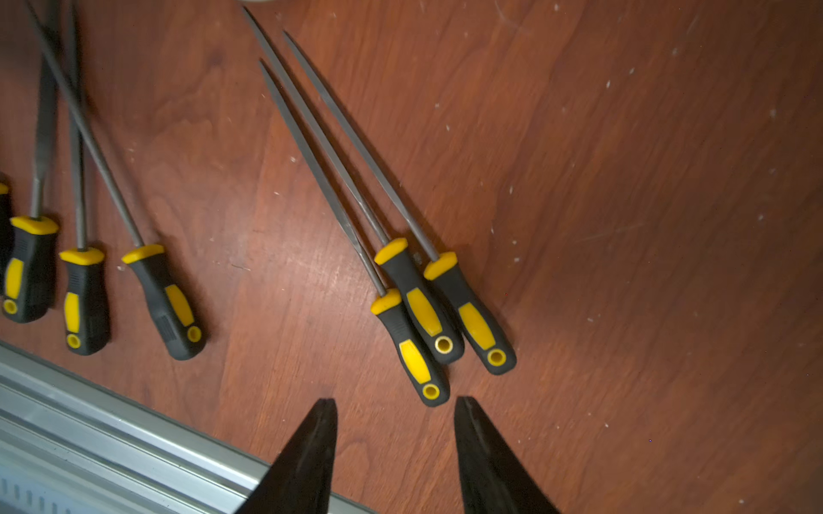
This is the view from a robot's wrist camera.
Input: Please estimate how far the handle at (484, 333) lies ahead of the gripper tips along its pointing axis. (in cm)
Output: 4.1
Input: Align with the handle at (484, 333): left or right?
Output: right
